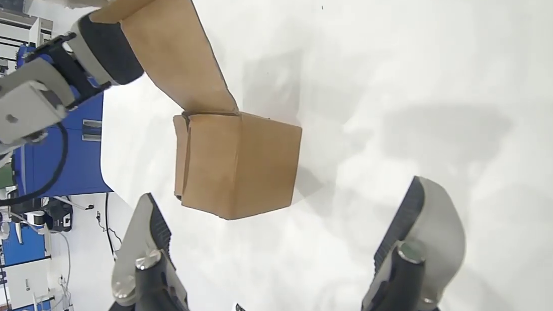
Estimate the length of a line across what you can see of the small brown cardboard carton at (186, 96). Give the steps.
Real span ≈ 18.5 cm
Endpoints: (111, 1), (275, 209)
Span in the image = √((275 - 111)² + (209 - 1)²) = 265 px
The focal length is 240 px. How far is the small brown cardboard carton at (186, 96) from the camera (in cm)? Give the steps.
Distance from the camera = focal length × real span / span in the image = 240 × 18.5 / 265 = 16.8 cm
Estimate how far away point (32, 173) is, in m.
0.976
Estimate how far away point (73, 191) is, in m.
1.081
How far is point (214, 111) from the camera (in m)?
0.179
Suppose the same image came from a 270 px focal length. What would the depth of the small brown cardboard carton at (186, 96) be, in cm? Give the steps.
Distance from the camera = focal length × real span / span in the image = 270 × 18.5 / 265 = 18.8 cm
